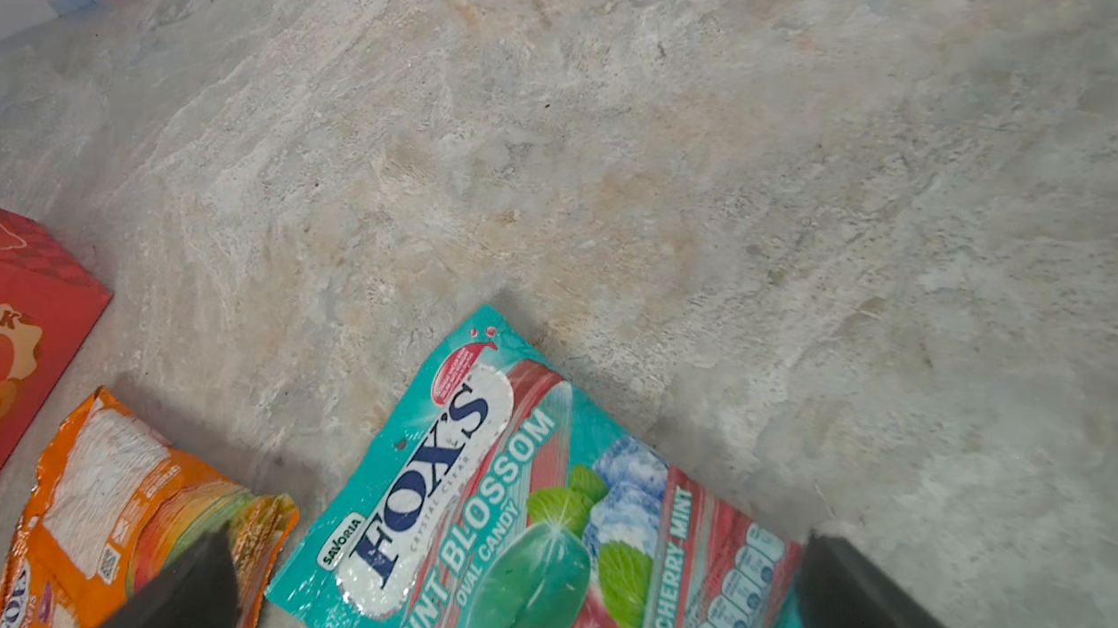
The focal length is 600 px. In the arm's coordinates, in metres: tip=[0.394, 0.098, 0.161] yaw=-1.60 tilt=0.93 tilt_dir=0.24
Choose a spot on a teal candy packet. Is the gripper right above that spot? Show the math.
Teal candy packet: pixel (551, 601)
Going straight down, the gripper lands at: (635, 537)
Offset right in the image ≈ -0.028 m
Offset up in the image ≈ -0.018 m
Image right, in the arm's axes = (cos(yaw), sin(yaw)) = (cos(-1.60), sin(-1.60)) = (-0.029, -1.000)
Image up, in the arm's axes = (-sin(yaw), cos(yaw)) = (1.000, -0.029)
Move = offset right × image right + offset up × image up = -0.028 × (-0.029, -1.000) + (-0.018) × (1.000, -0.029) = (-0.017, 0.029) m
Target = tip + move = (0.394, 0.098) + (-0.017, 0.029) = (0.377, 0.127) m
Length of the move = √((-0.017)² + 0.029²) = 0.034 m
Lined up (within 0.02 m)? 0.034 ≥ 0.02, so no
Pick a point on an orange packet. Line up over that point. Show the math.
Orange packet: pixel (124, 502)
Going straight down, the gripper lands at: (635, 537)
Offset right in the image ≈ -0.227 m
Offset up in the image ≈ 0.012 m
Image right, in the arm's axes = (cos(yaw), sin(yaw)) = (cos(-1.60), sin(-1.60)) = (-0.029, -1.000)
Image up, in the arm's axes = (-sin(yaw), cos(yaw)) = (1.000, -0.029)
Move = offset right × image right + offset up × image up = -0.227 × (-0.029, -1.000) + 0.012 × (1.000, -0.029) = (0.019, 0.227) m
Target = tip + move = (0.394, 0.098) + (0.019, 0.227) = (0.413, 0.325) m
Length of the move = √(0.019² + 0.227²) = 0.228 m
Lined up to begin with (within 0.02 m)? 0.228 ≥ 0.02, so no
